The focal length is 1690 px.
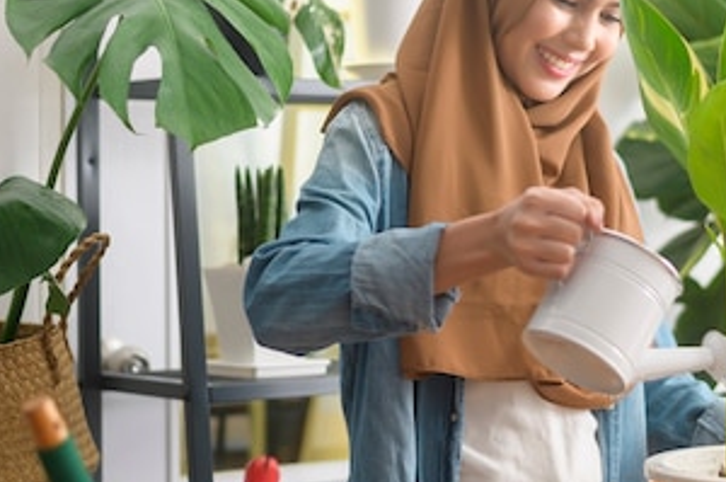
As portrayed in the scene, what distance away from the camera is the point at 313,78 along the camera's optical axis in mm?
2617

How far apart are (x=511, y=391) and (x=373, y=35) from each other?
111 centimetres

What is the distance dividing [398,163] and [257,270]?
0.81ft

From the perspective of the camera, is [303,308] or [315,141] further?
[315,141]

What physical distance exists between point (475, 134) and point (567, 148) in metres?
0.15

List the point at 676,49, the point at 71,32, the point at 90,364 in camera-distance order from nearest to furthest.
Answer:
the point at 676,49 → the point at 71,32 → the point at 90,364

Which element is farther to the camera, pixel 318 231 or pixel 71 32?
pixel 71 32

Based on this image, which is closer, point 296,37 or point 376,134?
point 376,134

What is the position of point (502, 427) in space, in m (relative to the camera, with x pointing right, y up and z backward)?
(0.14, -0.18, -1.66)

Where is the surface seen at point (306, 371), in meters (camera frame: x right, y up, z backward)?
(-0.08, -0.19, -2.53)

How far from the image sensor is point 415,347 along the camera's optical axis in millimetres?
1599

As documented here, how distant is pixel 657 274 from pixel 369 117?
60 cm

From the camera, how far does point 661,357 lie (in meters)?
1.20

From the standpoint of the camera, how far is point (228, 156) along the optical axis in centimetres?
278

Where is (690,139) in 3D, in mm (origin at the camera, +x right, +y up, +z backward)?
(224, 69, -1140)

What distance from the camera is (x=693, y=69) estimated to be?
1.26 meters

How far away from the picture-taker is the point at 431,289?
133 cm

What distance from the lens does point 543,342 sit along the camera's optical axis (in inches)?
45.8

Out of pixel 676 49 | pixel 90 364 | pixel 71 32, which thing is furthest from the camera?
pixel 90 364

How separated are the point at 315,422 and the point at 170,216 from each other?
1.47 feet

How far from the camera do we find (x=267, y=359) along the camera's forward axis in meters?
2.52

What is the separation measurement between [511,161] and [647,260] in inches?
22.7

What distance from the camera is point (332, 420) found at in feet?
9.48
